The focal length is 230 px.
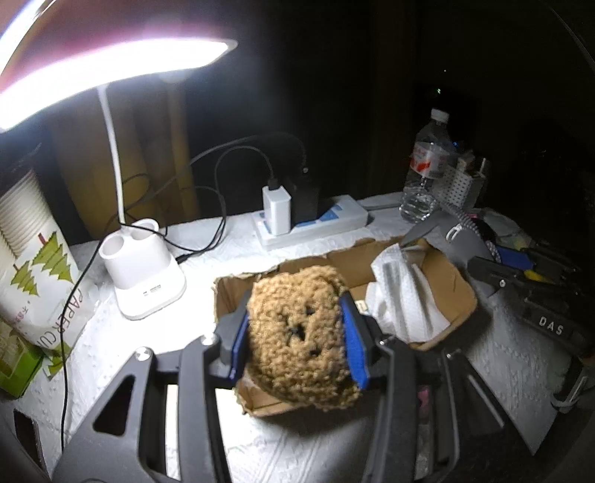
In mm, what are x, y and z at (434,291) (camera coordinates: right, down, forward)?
(179, 67, 252)

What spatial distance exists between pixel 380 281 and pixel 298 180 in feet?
0.576

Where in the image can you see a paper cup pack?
[34,275]

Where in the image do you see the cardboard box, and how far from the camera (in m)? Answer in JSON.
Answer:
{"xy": [459, 294], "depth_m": 0.215}

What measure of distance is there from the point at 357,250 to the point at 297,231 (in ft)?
0.371

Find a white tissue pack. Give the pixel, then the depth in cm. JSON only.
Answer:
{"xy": [405, 297], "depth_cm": 22.4}

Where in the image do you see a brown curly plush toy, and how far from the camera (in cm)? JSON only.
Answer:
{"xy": [299, 334], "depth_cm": 8.2}

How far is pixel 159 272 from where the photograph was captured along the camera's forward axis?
26.7cm

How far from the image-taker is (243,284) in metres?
0.216

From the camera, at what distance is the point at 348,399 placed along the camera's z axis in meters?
0.071

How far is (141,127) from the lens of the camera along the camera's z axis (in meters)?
0.249

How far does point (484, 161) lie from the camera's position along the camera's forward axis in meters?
0.388

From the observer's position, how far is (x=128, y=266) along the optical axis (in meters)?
0.225

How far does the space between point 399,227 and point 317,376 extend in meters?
0.391

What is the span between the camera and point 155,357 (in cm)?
6.3

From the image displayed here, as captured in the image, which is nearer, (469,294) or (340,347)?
(340,347)

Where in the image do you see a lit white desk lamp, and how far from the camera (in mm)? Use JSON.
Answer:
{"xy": [143, 271], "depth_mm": 246}

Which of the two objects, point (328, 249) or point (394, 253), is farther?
point (328, 249)

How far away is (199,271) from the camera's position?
293mm

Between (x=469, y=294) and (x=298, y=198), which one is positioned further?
(x=298, y=198)

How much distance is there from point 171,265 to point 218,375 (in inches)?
10.45

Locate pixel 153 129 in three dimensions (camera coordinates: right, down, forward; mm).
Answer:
(-213, -164, 260)
